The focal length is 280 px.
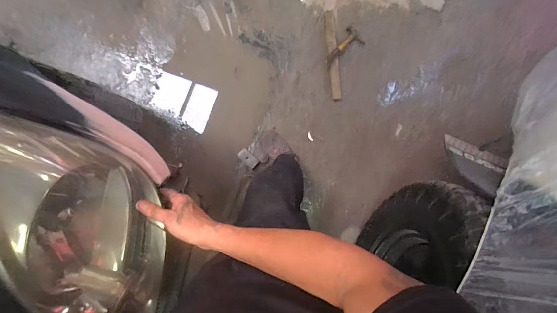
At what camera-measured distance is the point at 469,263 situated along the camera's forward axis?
2.192 feet

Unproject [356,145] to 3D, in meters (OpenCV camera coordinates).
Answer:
(0.354, -0.051, 1.283)

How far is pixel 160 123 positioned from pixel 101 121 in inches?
28.48

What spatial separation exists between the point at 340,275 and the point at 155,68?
1.192 metres

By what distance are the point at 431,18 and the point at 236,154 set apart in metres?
1.124

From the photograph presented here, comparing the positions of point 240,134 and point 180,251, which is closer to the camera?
point 180,251

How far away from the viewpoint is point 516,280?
57.4 cm

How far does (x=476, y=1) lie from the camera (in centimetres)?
133.6

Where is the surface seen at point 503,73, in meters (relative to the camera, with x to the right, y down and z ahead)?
(1.050, -0.390, 1.314)

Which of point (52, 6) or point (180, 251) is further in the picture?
point (52, 6)

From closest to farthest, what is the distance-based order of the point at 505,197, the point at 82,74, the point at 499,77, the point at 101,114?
the point at 101,114
the point at 505,197
the point at 82,74
the point at 499,77

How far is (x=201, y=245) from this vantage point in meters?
0.440

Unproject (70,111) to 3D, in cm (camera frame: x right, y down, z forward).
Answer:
(-35.0, -7.5, 47.2)

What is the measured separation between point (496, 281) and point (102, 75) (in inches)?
58.08

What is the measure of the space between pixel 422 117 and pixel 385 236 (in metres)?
0.598

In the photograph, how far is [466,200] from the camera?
78.5 centimetres

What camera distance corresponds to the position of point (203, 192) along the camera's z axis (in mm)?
1223

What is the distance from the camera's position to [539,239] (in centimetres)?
57.4

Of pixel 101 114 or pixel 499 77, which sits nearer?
pixel 101 114

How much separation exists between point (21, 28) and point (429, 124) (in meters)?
1.815

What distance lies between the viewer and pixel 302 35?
126.3 cm

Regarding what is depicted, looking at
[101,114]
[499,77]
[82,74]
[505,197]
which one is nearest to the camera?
[101,114]

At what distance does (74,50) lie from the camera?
118.3cm
